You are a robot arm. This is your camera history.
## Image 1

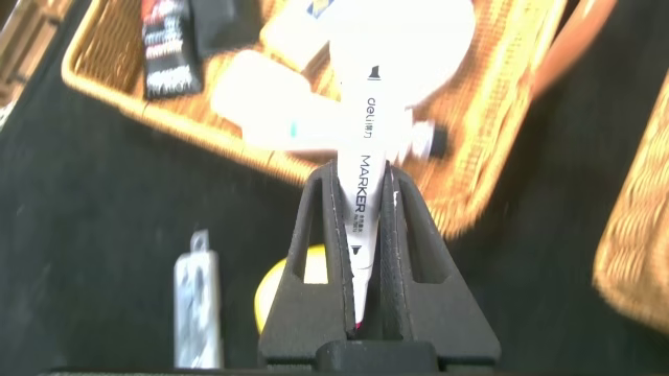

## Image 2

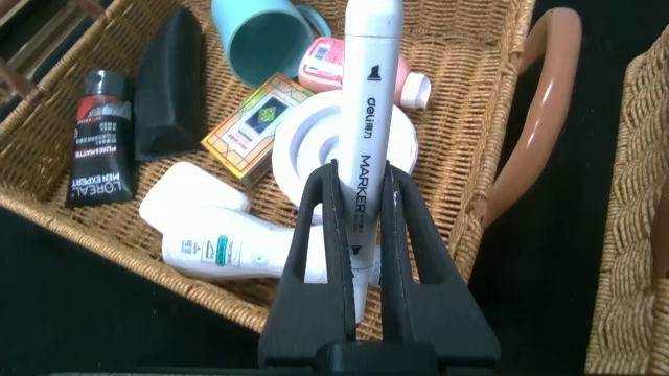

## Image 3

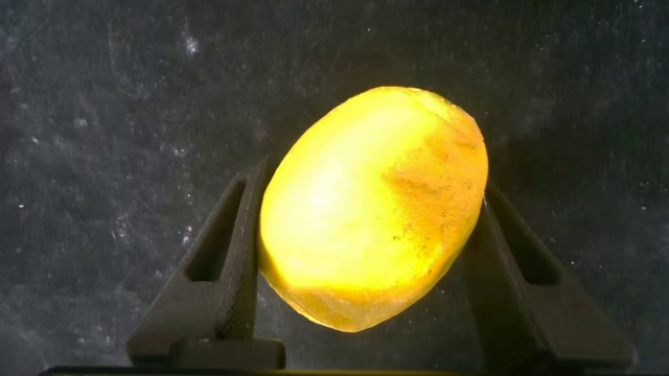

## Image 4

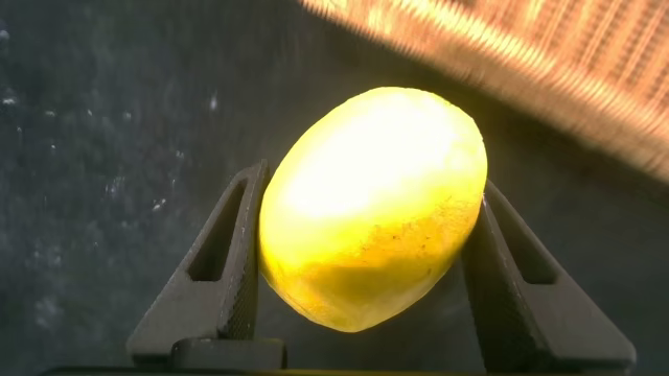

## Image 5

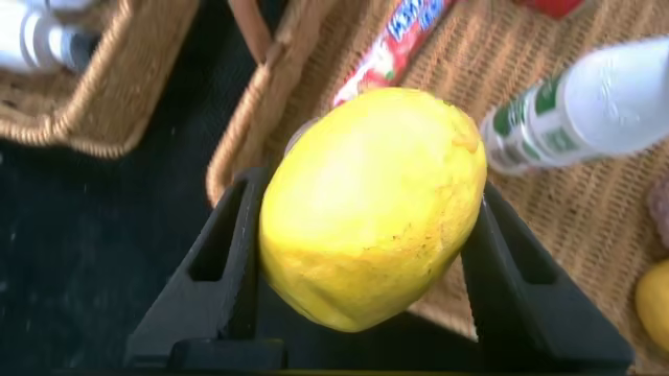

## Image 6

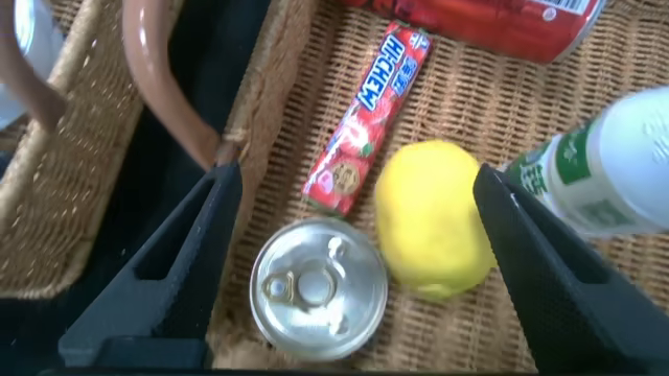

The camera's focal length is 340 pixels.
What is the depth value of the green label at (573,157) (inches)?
5.3 inches
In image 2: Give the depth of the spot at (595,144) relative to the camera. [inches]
9.8 inches
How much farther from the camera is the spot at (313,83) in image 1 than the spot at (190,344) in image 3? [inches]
9.5 inches
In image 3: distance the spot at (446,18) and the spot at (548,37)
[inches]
1.4 inches
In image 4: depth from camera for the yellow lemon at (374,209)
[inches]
3.4 inches
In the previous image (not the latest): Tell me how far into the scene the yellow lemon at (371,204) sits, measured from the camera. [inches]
3.4 inches
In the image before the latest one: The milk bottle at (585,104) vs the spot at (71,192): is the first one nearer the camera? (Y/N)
Y
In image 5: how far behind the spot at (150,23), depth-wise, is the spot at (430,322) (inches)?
1.7 inches
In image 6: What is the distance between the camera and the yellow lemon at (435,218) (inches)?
5.7 inches
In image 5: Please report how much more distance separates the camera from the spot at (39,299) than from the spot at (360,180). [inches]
6.1 inches
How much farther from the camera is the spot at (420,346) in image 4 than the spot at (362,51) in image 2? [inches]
6.4 inches
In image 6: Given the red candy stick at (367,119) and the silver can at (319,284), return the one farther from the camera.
the red candy stick
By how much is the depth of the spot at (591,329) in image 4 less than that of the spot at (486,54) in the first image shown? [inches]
7.6 inches
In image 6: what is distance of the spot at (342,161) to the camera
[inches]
7.8 inches
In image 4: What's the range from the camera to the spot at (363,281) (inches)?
3.5 inches
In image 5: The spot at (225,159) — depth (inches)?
7.2 inches
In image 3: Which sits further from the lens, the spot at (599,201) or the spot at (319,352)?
the spot at (319,352)
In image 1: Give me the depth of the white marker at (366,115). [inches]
4.0 inches
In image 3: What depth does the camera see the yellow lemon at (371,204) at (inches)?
3.2 inches
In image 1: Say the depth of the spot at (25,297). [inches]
14.3 inches
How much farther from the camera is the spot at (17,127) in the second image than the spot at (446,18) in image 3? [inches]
7.7 inches
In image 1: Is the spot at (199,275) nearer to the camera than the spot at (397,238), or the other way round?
the spot at (397,238)
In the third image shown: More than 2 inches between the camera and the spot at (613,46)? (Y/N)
Y
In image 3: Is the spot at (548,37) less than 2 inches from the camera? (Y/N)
N
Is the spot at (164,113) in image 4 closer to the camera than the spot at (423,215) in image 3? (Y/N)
N
